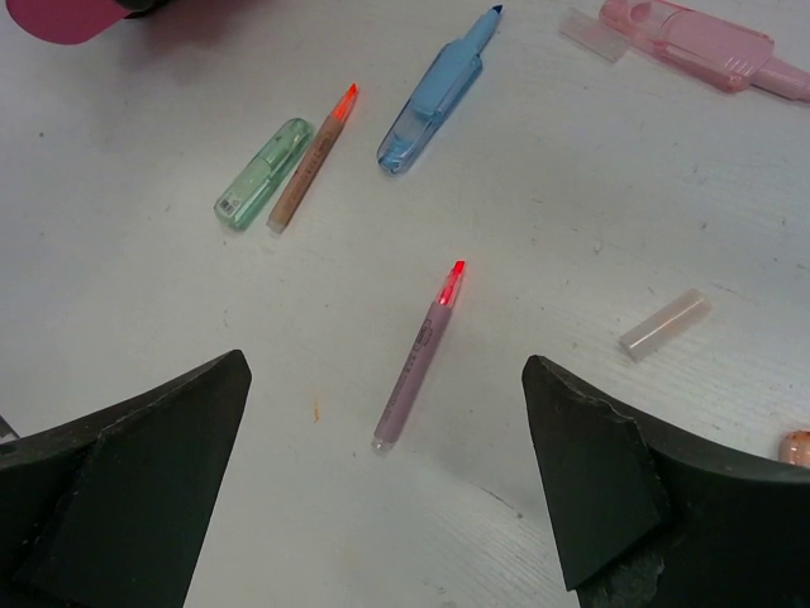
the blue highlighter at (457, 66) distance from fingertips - 209 mm.
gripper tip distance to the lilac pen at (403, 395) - 111 mm.
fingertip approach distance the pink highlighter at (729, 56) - 158 mm.
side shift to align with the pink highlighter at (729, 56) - Right 157 mm.
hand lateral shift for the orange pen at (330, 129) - Left 42 mm.
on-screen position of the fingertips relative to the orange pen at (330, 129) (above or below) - Below.
